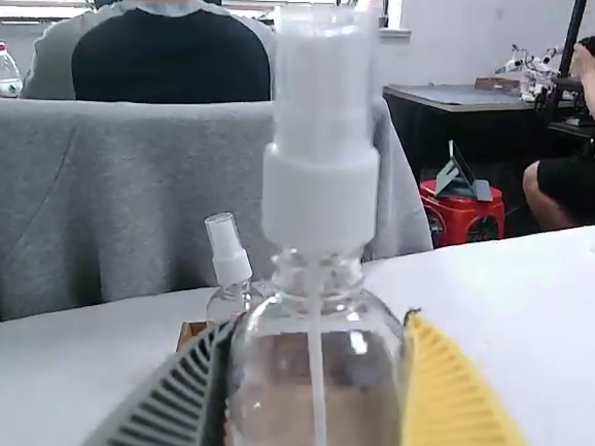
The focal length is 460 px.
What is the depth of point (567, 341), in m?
0.458
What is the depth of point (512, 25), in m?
2.426
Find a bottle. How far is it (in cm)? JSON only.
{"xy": [318, 376], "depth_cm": 9.6}
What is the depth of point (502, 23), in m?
2.404
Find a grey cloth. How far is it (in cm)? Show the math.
Position in the image: (92, 196)
Edges: (120, 103), (120, 298)
Span in pixels = 298 - 103 = 195 px
Actual span ≈ 19.2 cm
Depth = focal length * actual span / span in pixels = 460 * 19.2 / 195 = 45.3 cm
